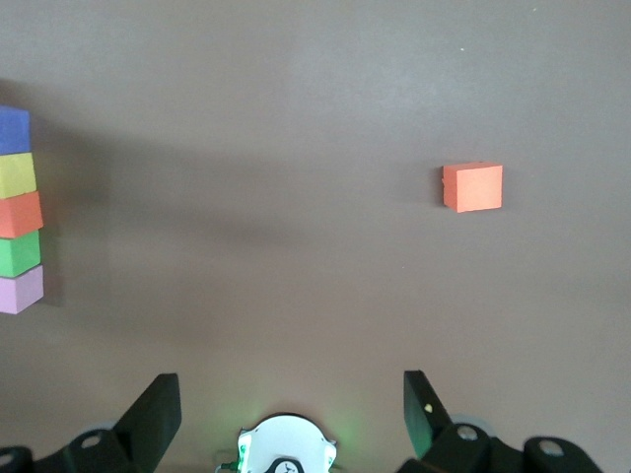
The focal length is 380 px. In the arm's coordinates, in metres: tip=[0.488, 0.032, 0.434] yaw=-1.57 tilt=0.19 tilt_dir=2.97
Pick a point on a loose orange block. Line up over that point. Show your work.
Loose orange block: pixel (473, 187)
Going straight down, the gripper lands at: (317, 190)
Offset right in the picture ≈ 0.215 m
Offset up in the picture ≈ 0.014 m
Picture right, in the arm's axes = (cos(yaw), sin(yaw)) = (cos(-1.57), sin(-1.57)) = (0.001, -1.000)
Picture up, in the arm's axes = (-sin(yaw), cos(yaw)) = (1.000, 0.001)
Move = offset right · picture right + offset up · picture up = 0.215 · (0.001, -1.000) + 0.014 · (1.000, 0.001) = (0.014, -0.215) m
New position = tip + move = (0.488, 0.032) + (0.014, -0.215) = (0.502, -0.183) m
Distance to move = √(0.014² + (-0.215)²) = 0.215 m
Lined up already (within 0.02 m)? 0.215 ≥ 0.02, so no
